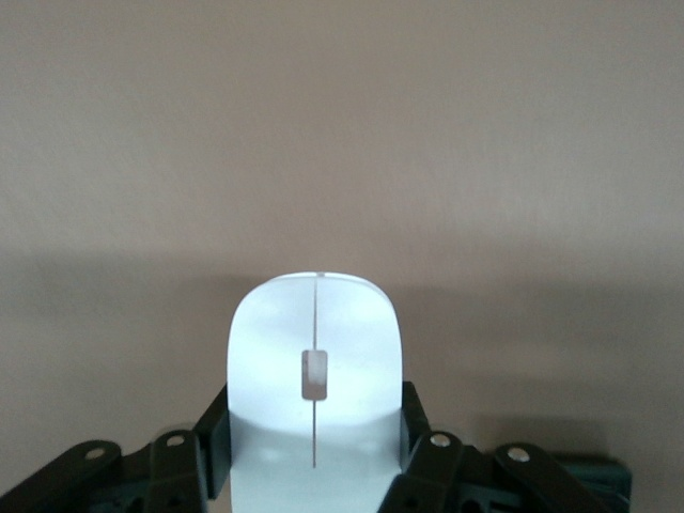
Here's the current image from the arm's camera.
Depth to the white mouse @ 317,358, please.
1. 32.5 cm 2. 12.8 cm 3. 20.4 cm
2

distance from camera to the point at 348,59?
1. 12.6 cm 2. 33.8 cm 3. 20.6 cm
3

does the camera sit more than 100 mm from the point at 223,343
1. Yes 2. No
1

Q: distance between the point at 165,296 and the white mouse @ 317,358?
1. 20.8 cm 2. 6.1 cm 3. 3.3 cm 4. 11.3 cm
4

